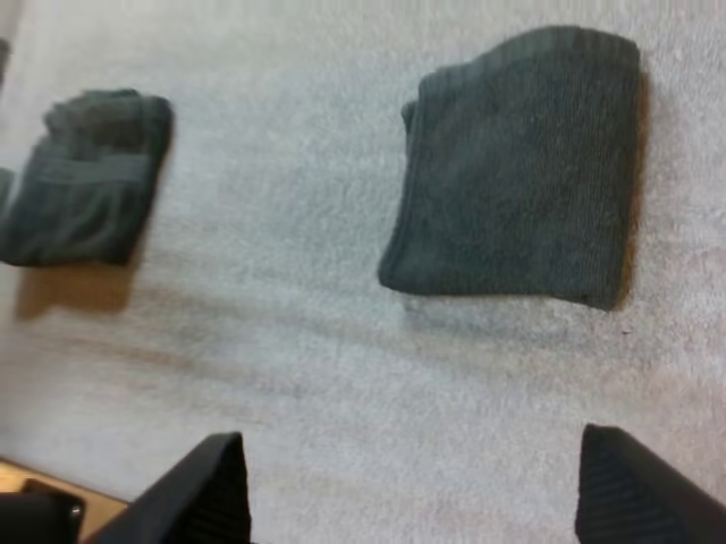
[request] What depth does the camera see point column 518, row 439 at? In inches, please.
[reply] 12.5 inches.
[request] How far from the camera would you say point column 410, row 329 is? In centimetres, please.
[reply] 35.9 centimetres.
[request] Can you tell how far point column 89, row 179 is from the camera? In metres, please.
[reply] I'd say 0.493 metres.
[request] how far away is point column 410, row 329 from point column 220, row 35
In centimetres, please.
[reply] Somewhere around 24.7 centimetres.
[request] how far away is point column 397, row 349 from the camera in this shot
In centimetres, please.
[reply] Roughly 36.1 centimetres from the viewpoint.
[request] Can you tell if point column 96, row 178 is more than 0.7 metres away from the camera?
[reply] no
